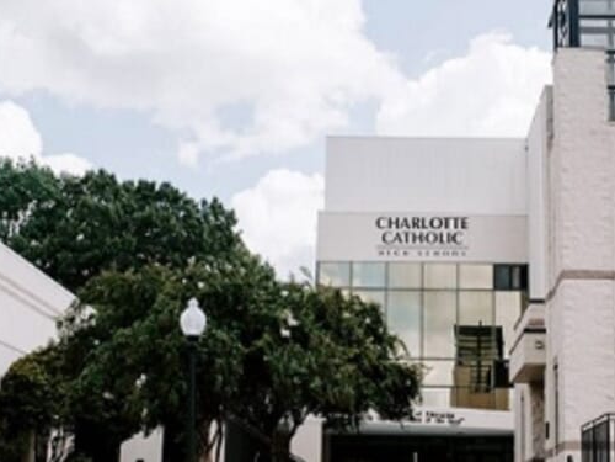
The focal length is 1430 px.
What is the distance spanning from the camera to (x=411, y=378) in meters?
35.9

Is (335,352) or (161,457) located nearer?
(335,352)

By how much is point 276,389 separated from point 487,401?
78.1 ft

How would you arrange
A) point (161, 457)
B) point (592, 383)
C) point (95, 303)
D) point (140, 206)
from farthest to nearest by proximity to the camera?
point (140, 206), point (161, 457), point (95, 303), point (592, 383)

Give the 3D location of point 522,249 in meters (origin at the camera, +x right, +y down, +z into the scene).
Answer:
(8.31, 0.71, 55.31)

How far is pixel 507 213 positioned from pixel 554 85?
82.1 feet

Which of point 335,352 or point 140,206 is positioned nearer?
point 335,352

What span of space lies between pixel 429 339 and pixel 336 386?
23615 millimetres

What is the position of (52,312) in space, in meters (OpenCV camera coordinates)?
(-8.89, 2.83, 49.66)

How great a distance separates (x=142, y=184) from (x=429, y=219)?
51.5ft

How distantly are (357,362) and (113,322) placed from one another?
591 cm

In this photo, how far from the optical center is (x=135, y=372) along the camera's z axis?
3216cm

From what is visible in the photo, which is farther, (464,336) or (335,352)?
(464,336)

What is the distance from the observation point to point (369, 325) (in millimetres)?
35730

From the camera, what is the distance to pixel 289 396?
32.1 metres

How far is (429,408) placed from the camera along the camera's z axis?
52.3 metres

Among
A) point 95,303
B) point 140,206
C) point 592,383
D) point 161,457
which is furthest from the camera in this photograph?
point 140,206

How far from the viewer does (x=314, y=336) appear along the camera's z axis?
107 feet

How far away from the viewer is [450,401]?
5479cm

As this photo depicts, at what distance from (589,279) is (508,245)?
997 inches

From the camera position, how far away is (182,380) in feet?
104

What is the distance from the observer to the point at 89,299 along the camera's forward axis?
35588 millimetres

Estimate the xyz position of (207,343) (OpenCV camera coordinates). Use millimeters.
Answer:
(-2205, 2463, 31376)
